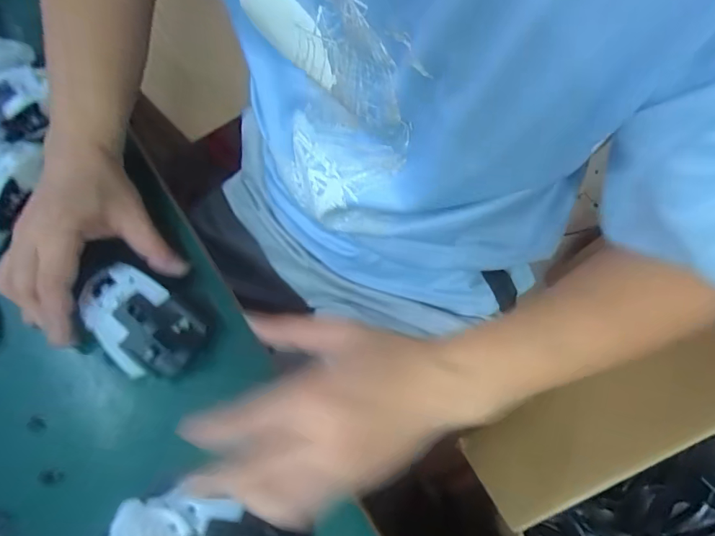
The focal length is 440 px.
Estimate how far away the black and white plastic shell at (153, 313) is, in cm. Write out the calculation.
Endpoints: (83, 285), (196, 361)
Real size ≈ 10.6 cm
Size in pixels = √((196 - 83)² + (361 - 285)²) = 136 px
Depth = focal length · real size / size in pixels = 440 · 10.6 / 136 = 34.3 cm
